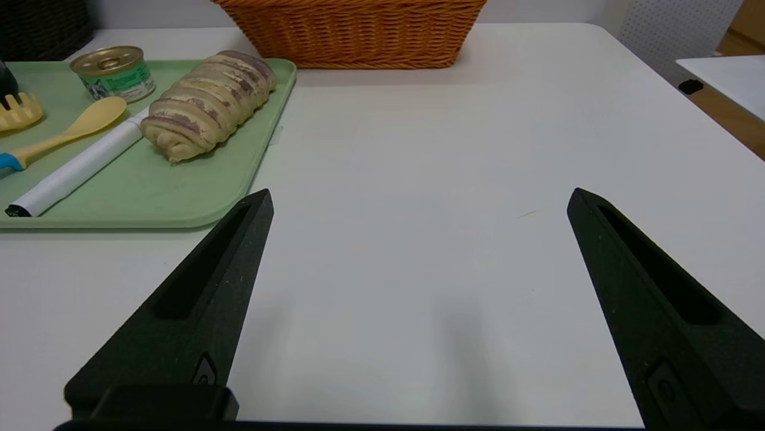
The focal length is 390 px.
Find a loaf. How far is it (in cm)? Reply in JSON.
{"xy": [207, 104], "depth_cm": 30.9}
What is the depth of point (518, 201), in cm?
27.2
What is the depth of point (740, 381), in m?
0.066
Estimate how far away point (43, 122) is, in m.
0.356
